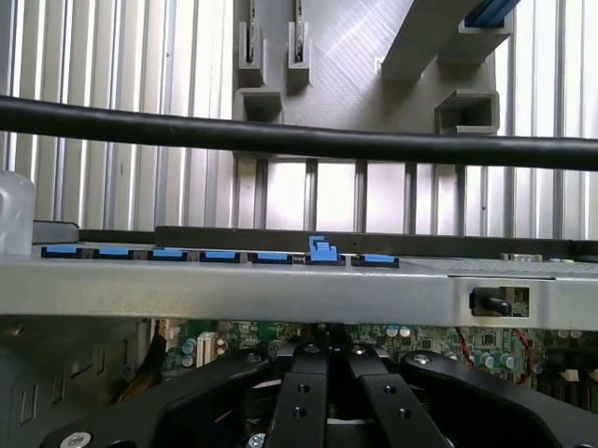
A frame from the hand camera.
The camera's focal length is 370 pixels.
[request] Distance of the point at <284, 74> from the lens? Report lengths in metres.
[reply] about 0.285m
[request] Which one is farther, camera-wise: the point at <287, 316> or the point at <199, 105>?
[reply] the point at <199, 105>
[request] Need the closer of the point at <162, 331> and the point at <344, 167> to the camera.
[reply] the point at <162, 331>
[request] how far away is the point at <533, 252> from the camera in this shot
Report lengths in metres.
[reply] about 0.270m
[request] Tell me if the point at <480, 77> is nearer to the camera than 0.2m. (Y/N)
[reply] N
